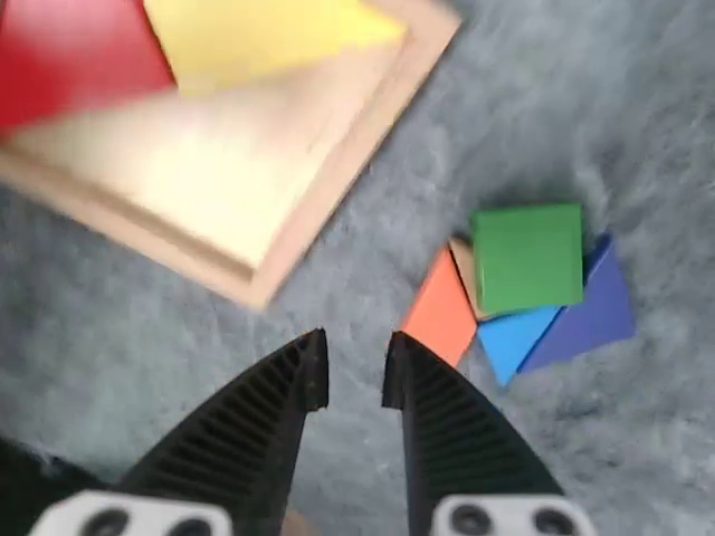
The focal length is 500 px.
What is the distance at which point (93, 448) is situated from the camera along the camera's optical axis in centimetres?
24.0

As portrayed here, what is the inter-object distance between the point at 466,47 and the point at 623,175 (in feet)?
0.225

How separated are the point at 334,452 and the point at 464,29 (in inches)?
7.39

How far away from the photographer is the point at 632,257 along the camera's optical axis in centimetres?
18.3

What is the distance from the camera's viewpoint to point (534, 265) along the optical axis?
172 mm

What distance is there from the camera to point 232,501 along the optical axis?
79 millimetres

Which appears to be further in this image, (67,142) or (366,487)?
(366,487)

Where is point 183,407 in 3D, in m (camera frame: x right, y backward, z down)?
(-0.083, -0.228, 0.063)

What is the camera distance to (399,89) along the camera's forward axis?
0.497 feet

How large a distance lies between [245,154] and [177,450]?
108mm

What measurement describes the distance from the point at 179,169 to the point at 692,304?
7.64 inches

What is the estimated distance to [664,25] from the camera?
14.9 centimetres

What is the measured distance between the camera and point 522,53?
15.3cm

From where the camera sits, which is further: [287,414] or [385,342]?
[385,342]

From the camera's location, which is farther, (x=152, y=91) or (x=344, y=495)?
(x=344, y=495)

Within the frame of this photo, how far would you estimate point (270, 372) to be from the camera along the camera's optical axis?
0.110 m

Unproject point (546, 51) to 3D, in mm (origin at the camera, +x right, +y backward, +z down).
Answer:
(54, -153, -65)

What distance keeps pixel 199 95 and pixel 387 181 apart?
67 millimetres

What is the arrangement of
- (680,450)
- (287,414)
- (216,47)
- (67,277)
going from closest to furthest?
(287,414)
(216,47)
(67,277)
(680,450)

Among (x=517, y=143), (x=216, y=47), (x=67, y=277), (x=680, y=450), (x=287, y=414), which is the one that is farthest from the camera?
(x=680, y=450)

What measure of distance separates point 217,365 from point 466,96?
14.7 centimetres

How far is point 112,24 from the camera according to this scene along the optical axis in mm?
142

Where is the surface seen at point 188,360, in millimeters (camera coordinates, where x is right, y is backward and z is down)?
(-77, -215, 39)
